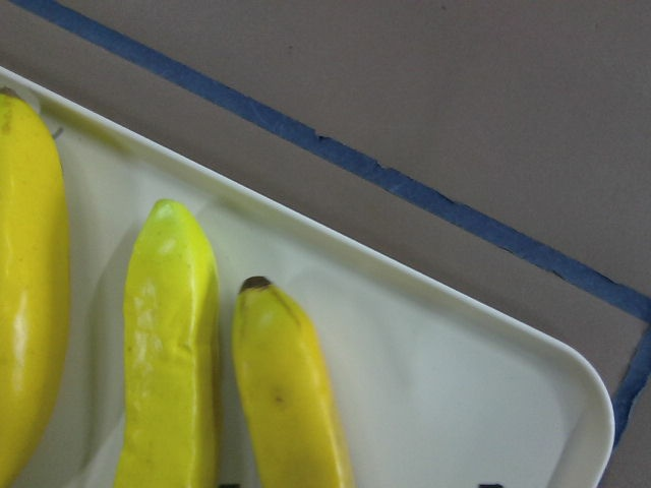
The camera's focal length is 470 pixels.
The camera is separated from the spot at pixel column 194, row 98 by 21.3 cm.
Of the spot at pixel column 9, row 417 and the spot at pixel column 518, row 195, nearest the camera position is the spot at pixel column 9, row 417.
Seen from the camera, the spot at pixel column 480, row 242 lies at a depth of 20.2 cm.
